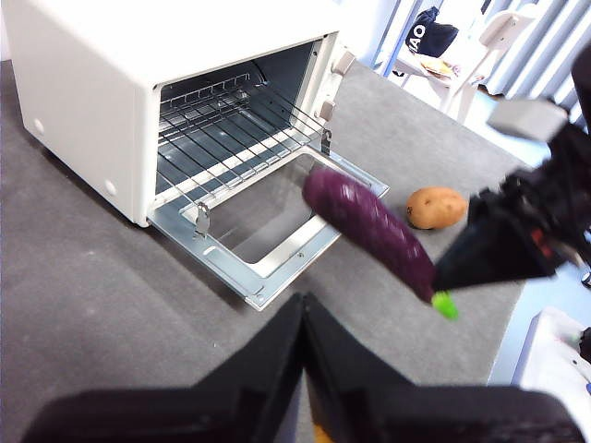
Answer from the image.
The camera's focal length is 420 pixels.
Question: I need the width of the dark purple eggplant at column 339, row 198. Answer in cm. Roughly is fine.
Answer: 4 centimetres.

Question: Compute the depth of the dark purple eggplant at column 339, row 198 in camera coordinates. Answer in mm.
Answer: 319 millimetres.

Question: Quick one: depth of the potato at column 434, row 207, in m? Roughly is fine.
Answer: 0.59 metres.

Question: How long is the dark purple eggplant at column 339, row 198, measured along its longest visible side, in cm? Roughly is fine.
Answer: 13 centimetres.

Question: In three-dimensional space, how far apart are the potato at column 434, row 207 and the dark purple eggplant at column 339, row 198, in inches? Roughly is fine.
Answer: 12 inches.

